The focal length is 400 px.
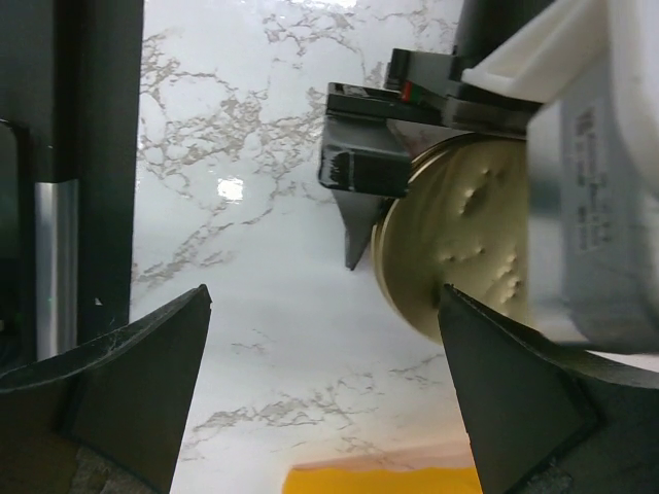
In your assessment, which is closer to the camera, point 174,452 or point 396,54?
point 174,452

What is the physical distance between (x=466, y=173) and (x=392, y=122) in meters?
0.071

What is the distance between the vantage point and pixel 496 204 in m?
0.146

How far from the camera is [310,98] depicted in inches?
7.77

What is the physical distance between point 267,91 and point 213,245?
83 mm

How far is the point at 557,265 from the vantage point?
0.068 meters

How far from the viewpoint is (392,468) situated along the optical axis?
248mm

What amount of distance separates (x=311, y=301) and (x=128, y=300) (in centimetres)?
10.1

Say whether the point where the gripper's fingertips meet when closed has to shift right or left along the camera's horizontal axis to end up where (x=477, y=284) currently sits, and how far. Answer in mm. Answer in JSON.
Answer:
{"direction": "right", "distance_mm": 59}

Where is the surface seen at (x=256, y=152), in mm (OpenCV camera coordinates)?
(-36, -48, 202)

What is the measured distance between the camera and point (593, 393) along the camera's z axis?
0.207 ft

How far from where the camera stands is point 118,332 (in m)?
0.103

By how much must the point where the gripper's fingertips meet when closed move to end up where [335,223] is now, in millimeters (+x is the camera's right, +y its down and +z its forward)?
(6, -33, 63)

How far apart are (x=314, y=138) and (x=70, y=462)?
0.166m

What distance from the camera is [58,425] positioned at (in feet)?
0.218

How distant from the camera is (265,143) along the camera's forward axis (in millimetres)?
201

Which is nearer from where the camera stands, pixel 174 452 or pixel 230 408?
pixel 174 452

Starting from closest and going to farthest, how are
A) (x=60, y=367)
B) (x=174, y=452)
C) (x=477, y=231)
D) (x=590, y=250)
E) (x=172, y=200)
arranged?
(x=590, y=250), (x=60, y=367), (x=174, y=452), (x=477, y=231), (x=172, y=200)

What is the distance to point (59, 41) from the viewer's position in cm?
18.8

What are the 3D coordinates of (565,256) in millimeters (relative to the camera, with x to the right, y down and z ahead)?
(39, 1, 66)

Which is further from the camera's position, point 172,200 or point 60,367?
point 172,200

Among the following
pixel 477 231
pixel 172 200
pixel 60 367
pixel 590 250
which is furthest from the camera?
pixel 172 200

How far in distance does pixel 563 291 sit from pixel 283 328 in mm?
175

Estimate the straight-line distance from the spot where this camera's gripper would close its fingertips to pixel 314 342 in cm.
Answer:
8.4

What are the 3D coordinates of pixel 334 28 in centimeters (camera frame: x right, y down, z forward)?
(0.3, -10.5, 19.1)

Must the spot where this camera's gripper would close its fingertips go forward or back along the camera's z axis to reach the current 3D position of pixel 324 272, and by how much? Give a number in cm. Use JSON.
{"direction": "forward", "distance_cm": 6.9}

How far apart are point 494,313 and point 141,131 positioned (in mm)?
180
